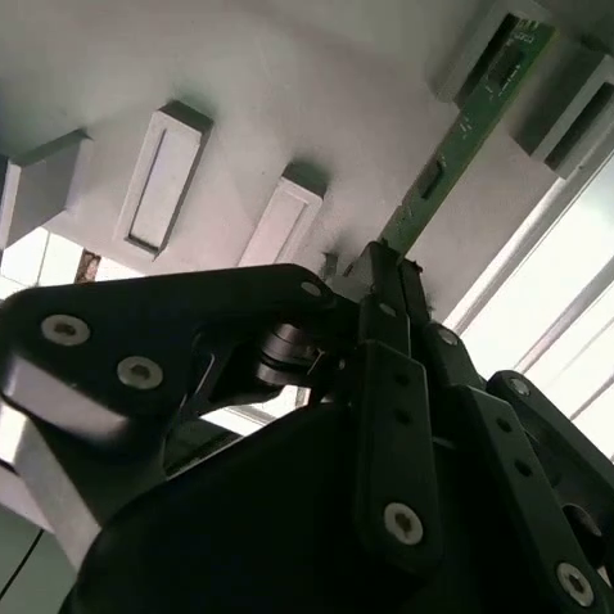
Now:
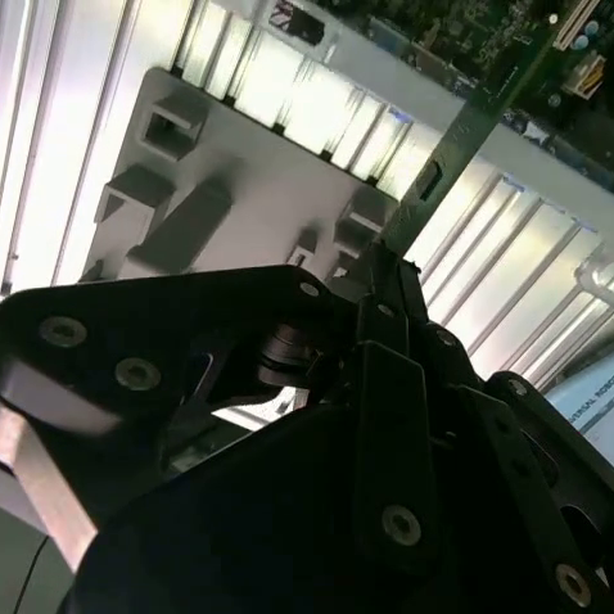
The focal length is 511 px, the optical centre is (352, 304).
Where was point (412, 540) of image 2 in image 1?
on the gripper
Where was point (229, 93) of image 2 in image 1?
out of view
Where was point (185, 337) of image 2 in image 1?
on the gripper
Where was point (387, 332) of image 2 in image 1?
on the gripper
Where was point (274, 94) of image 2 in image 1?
out of view
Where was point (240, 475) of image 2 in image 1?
on the gripper
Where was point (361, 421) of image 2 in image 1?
on the gripper
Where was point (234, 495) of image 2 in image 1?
on the gripper
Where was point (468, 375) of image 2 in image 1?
on the gripper
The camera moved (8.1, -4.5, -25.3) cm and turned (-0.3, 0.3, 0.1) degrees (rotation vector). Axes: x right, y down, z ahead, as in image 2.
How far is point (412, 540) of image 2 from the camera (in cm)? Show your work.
Match in image 1: it moves with the camera, so can't triangulate
Depth by eye ≈ 6.5 cm
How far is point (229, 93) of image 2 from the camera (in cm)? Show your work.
Match in image 1: out of view, so can't triangulate
Depth by eye ≈ 36.1 cm
